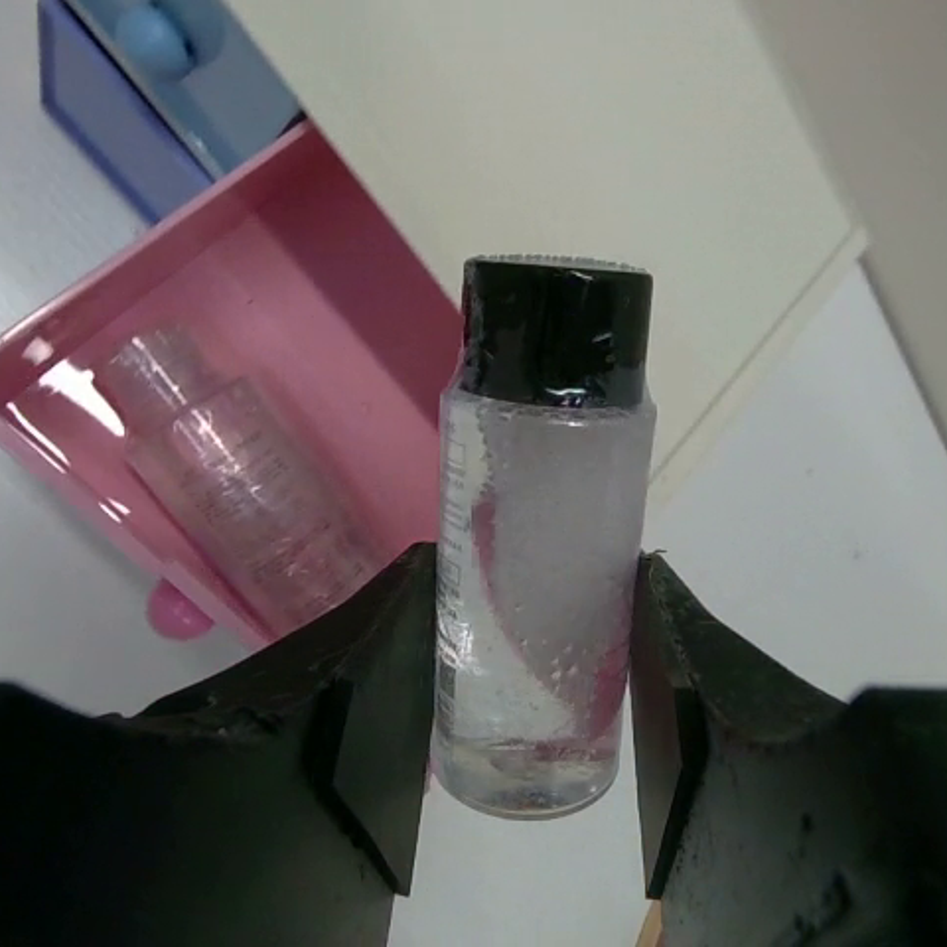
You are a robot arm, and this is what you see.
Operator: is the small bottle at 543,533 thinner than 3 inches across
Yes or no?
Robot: yes
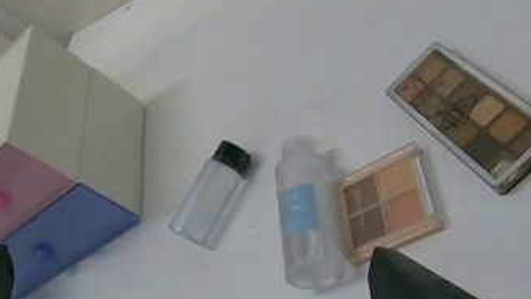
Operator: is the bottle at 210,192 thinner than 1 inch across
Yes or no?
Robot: no
